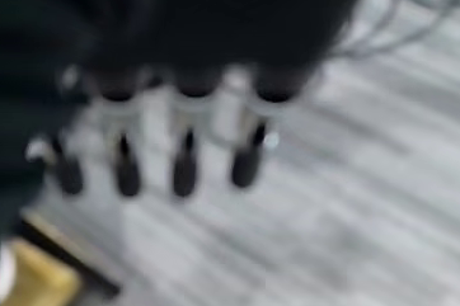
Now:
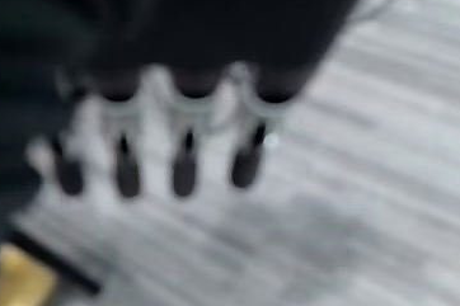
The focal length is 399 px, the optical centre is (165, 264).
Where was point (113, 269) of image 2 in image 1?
[134, 273]
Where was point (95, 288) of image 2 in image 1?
[115, 291]
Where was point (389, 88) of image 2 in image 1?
[428, 114]
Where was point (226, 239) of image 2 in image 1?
[250, 253]
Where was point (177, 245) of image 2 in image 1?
[200, 254]
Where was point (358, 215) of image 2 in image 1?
[383, 242]
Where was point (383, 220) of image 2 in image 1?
[407, 249]
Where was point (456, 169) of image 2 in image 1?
out of view
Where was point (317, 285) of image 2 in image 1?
out of view
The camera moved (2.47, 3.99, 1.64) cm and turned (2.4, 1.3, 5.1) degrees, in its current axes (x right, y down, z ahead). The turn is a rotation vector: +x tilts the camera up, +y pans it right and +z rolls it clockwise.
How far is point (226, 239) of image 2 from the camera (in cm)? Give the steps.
Match in image 1: (250, 253)
Lens distortion: small
Without the rotation = (250, 253) rotated by (-2.4, -1.3, -5.1) degrees = (240, 263)
Shift in y = 263 - 239 = 24 px
Pixels from centre = 263 - 264 = -1 px
Depth = (focal length * move down - pixels from centre * move ahead) / shift = (399 * 3.99 - (-1) * 1.64) / 24 = (1592.01 - (-1.64)) / 24 = 1593.65 / 24 = 66.4 cm
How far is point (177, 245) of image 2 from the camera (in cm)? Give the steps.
Match in image 1: (200, 254)
Lens distortion: small
Without the rotation = (200, 254) rotated by (-2.4, -1.3, -5.1) degrees = (191, 268)
Shift in y = 268 - 245 = 23 px
Pixels from centre = 268 - 264 = 4 px
Depth = (focal length * move down - pixels from centre * move ahead) / shift = (399 * 3.99 - 4 * 1.64) / 23 = (1592.01 - 6.56) / 23 = 1585.45 / 23 = 68.9 cm
